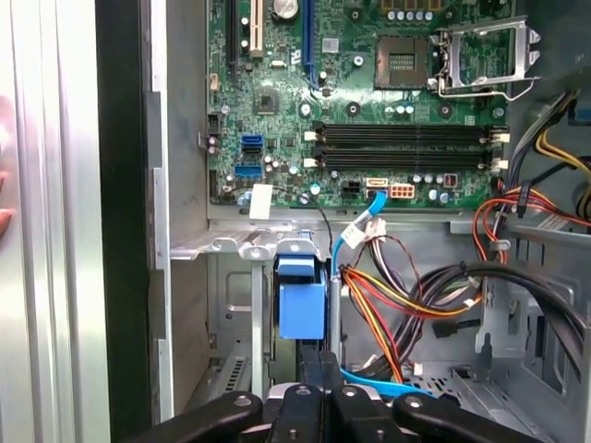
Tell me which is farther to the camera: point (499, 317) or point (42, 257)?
point (42, 257)

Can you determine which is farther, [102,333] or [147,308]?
[102,333]

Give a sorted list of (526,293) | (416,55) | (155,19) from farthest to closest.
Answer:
(416,55)
(526,293)
(155,19)

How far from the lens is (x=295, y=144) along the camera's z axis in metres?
0.303

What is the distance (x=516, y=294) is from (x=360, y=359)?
5.61 inches

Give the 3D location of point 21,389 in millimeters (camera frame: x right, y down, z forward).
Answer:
(-266, 158, 351)

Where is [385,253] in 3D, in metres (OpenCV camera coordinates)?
(0.079, 0.024, 0.321)

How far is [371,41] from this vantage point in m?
0.295

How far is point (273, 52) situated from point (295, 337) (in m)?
0.233

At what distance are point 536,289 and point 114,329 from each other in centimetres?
24.3

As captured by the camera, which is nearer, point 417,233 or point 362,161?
point 362,161

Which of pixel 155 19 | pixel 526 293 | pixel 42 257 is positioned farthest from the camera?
pixel 42 257

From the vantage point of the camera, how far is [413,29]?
0.293m

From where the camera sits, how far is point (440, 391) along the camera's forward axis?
30.0cm

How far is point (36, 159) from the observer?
0.331 meters

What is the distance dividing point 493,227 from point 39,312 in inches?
16.36

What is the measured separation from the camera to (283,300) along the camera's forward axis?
17.0 centimetres

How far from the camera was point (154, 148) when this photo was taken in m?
0.156

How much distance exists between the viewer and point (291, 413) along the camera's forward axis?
3.90 inches

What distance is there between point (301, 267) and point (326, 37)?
218 mm

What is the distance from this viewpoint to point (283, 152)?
304 mm

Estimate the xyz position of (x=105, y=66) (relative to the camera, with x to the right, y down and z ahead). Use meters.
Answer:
(-0.077, -0.065, 0.147)

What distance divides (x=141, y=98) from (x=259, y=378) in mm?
138
